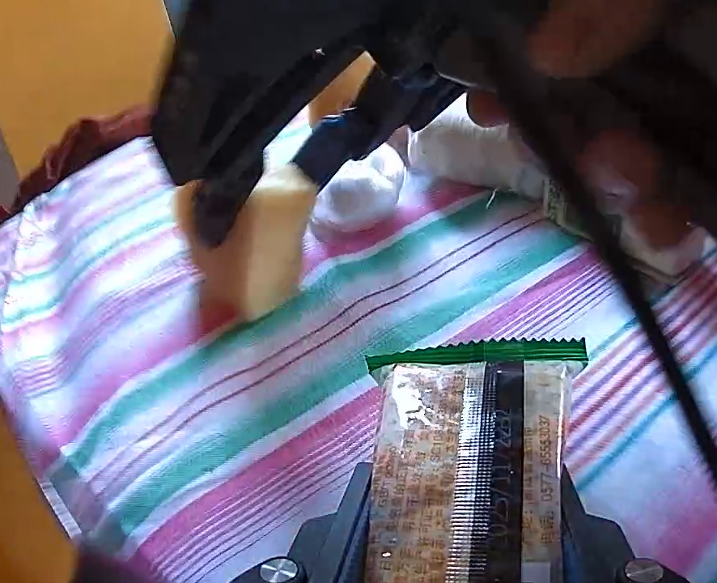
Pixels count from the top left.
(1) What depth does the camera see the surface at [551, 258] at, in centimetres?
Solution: 20.0 cm.
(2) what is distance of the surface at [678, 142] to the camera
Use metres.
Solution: 0.067 m.
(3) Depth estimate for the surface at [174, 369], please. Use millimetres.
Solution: 196 mm.
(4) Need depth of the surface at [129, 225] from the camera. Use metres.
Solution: 0.305 m.
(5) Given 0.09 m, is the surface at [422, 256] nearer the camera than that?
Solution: Nope.
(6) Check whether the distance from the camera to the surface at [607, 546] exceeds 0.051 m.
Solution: Yep.
